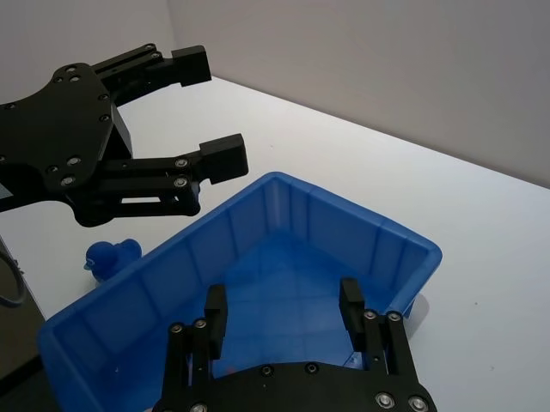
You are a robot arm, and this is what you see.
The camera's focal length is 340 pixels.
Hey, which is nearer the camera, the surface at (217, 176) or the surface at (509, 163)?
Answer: the surface at (217, 176)
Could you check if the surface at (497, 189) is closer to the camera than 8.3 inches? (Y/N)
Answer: N
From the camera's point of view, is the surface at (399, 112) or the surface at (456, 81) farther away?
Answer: the surface at (399, 112)
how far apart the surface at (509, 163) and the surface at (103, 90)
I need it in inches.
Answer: about 18.4 inches
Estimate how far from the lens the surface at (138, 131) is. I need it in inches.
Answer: about 23.3 inches
